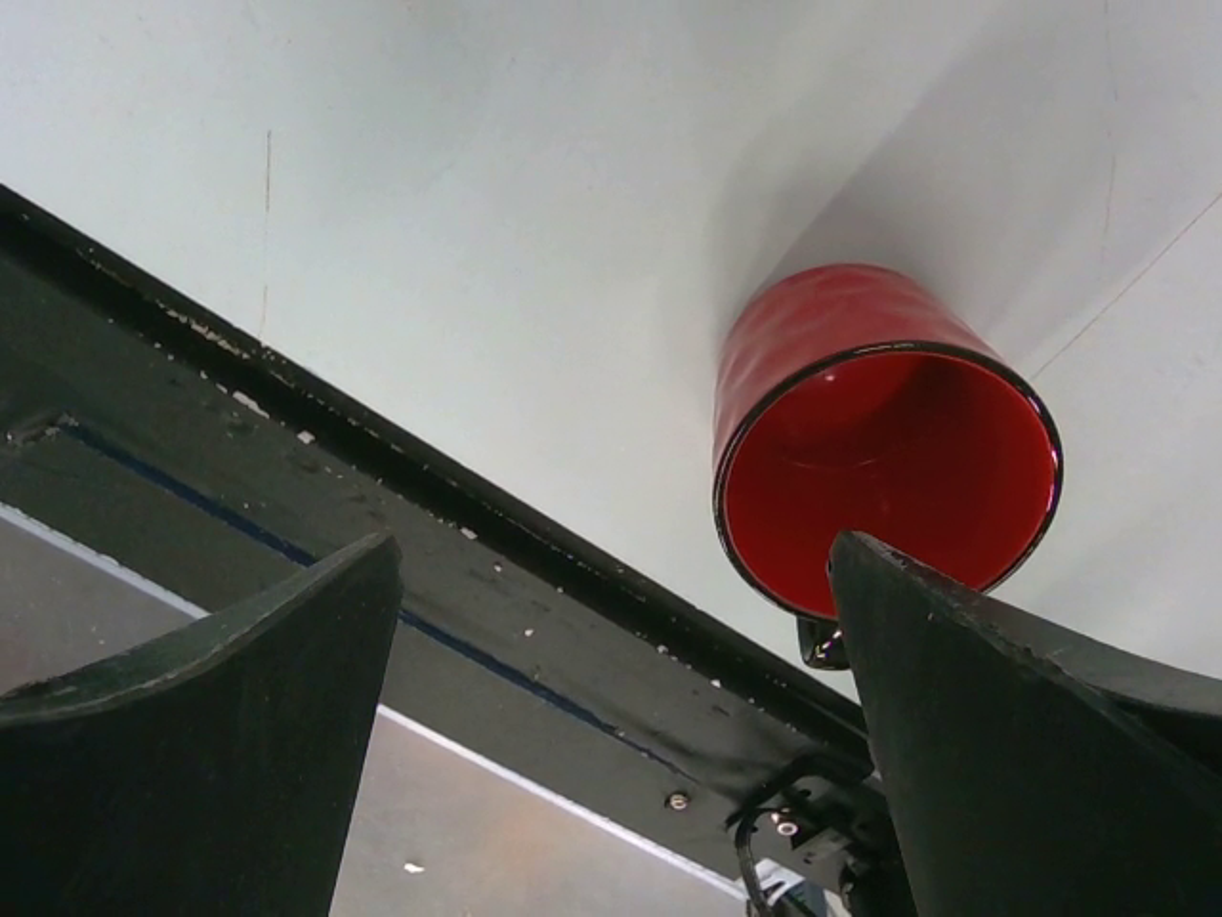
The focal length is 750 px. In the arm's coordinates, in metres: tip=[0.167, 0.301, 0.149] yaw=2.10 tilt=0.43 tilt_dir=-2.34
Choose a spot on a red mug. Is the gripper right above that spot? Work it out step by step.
Red mug: pixel (871, 419)
Going straight down, the gripper lands at: (662, 339)
Gap right in the picture ≈ 0.075 m
Gap up in the picture ≈ -0.026 m
Picture right, in the arm's axes = (cos(yaw), sin(yaw)) = (cos(2.10), sin(2.10)) = (-0.505, 0.863)
Picture up, in the arm's axes = (-sin(yaw), cos(yaw)) = (-0.863, -0.505)
Move = gap right × picture right + gap up × picture up = 0.075 × (-0.505, 0.863) + (-0.026) × (-0.863, -0.505) = (-0.015, 0.078) m
Target = tip + move = (0.167, 0.301) + (-0.015, 0.078) = (0.152, 0.379) m
Distance to move = √((-0.015)² + 0.078²) = 0.079 m
Lined up (within 0.02 m)? 0.079 ≥ 0.02, so no
